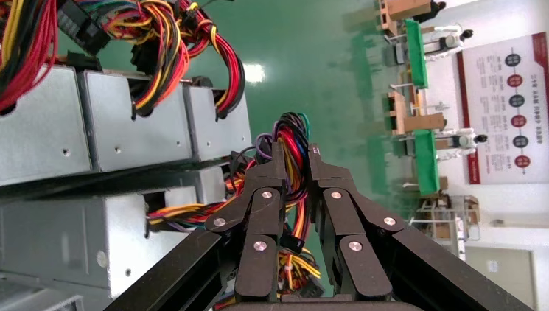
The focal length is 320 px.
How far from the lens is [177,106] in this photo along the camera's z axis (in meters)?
0.252

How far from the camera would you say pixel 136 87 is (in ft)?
0.733

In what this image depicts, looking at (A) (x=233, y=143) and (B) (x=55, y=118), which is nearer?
(B) (x=55, y=118)

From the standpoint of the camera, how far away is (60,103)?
181 millimetres

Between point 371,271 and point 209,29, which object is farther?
point 209,29

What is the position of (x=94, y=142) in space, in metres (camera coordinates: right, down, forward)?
(-0.110, -0.008, 0.195)

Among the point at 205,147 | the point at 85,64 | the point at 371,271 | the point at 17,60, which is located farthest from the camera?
the point at 205,147

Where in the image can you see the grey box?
(63, 245)

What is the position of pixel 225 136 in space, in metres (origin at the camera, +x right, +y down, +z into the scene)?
(-0.046, -0.018, 0.301)

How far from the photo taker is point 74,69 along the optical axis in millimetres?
189

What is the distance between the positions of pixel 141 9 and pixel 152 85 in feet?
0.232

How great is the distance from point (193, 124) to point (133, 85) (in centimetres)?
6.0

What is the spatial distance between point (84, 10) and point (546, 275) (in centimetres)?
605.3

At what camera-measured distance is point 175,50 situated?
0.227m

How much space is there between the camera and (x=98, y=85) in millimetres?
196

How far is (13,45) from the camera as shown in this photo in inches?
5.46

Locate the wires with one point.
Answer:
(295,144)

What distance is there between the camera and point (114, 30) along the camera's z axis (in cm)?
24.0

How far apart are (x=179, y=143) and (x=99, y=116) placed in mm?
66
